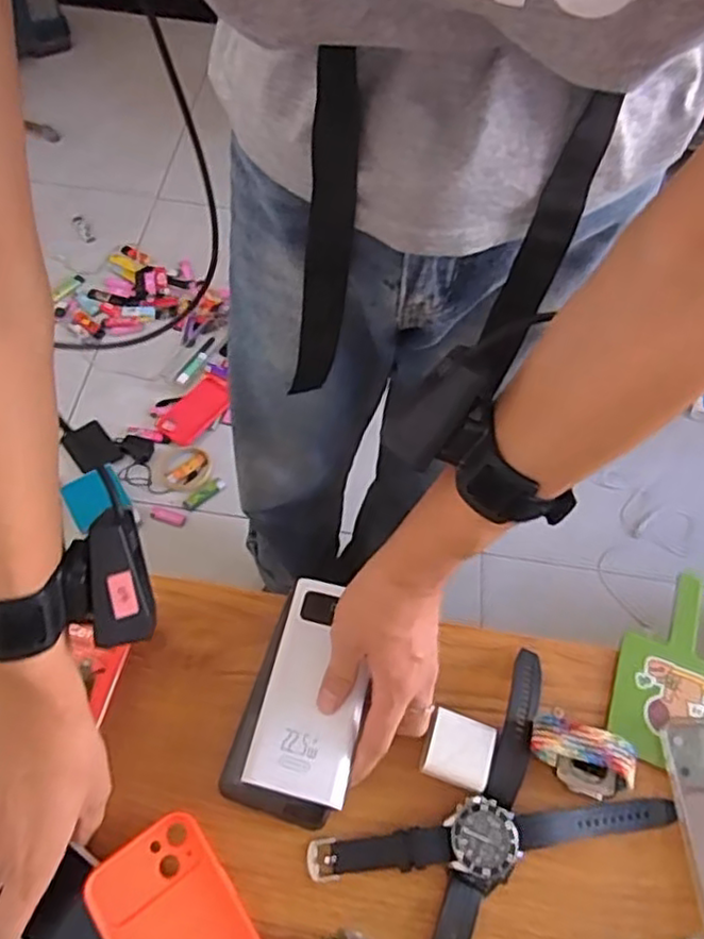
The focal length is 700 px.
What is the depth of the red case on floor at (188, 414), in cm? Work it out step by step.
Edge pixels: (160, 439), (228, 385)
True size ≈ 16.8 cm
Size in the image = √((228 − 160)² + (439 − 385)²) = 87 px
Distance from the camera = focal length × true size / size in the image = 700 × 16.8 / 87 = 135.2 cm
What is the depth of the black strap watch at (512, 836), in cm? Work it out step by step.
Edge pixels: (311, 873), (675, 811)
True size ≈ 24.1 cm
Size in the image = √((675 − 311)² + (873 − 811)²) = 369 px
Distance from the camera = focal length × true size / size in the image = 700 × 24.1 / 369 = 45.7 cm
